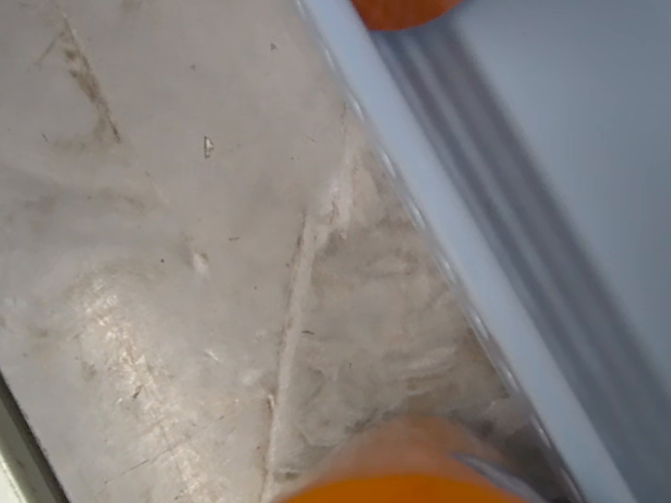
Input: The surface at [500, 123] is how far from the camera?
Output: The surface at [500, 123] is at a depth of 17.8 cm.
Input: The surface at [526, 31] is how far from the camera?
Output: The surface at [526, 31] is at a depth of 18.1 cm.
Input: The surface at [446, 379] is how far from the camera?
Output: The surface at [446, 379] is at a depth of 17.0 cm.
